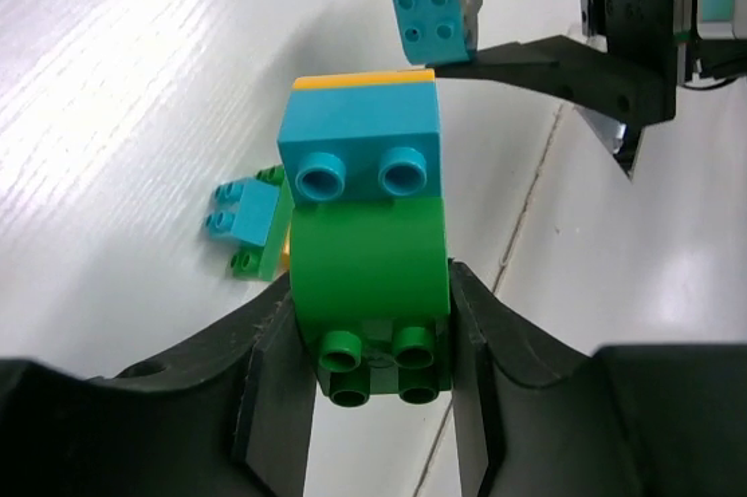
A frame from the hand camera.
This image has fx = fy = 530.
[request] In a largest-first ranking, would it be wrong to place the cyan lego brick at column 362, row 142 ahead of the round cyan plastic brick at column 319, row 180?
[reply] No.
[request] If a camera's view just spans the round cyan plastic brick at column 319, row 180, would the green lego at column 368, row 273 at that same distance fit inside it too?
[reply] No.
